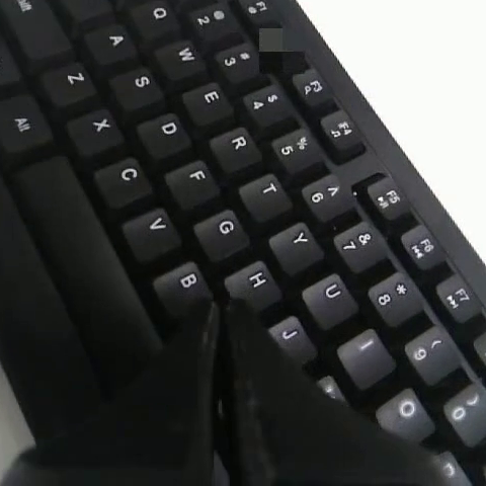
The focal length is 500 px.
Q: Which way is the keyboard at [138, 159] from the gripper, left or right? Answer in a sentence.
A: The keyboard at [138, 159] is positioned to the gripper's left.
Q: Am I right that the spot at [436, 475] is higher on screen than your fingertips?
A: No.
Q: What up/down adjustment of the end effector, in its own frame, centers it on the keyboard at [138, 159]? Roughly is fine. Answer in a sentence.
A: In gripper coordinates, the vertical correction needed to align with the keyboard at [138, 159] is 4cm up.
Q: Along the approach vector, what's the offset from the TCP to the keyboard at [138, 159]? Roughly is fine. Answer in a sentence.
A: Counting only the direction the gripper points, the keyboard at [138, 159] is ahead of the jaw tips by 5cm.
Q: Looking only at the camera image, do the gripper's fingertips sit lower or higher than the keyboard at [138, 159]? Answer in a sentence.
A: The gripper's fingertips are lower in the camera image.
